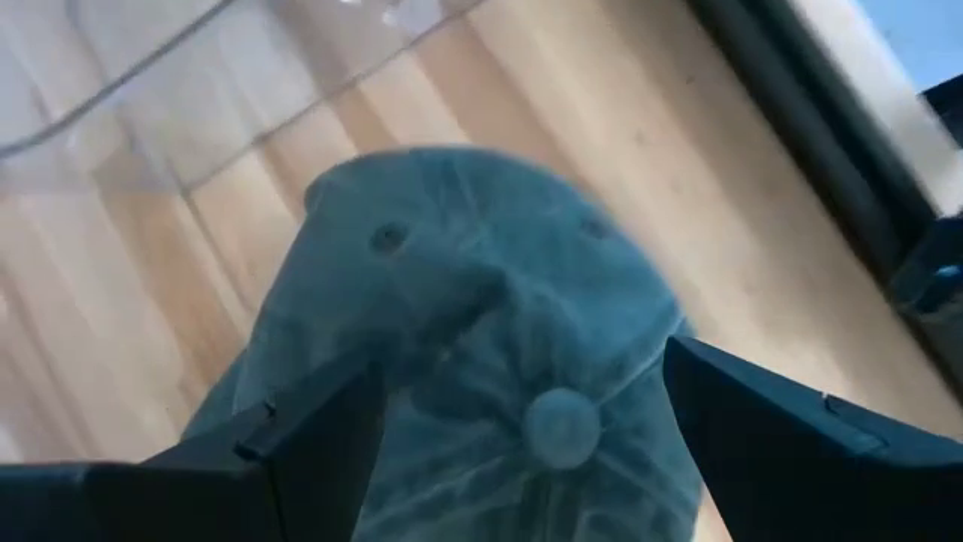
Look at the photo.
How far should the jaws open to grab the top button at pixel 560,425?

0.018 metres

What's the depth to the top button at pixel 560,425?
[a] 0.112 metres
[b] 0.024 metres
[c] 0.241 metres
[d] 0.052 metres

a

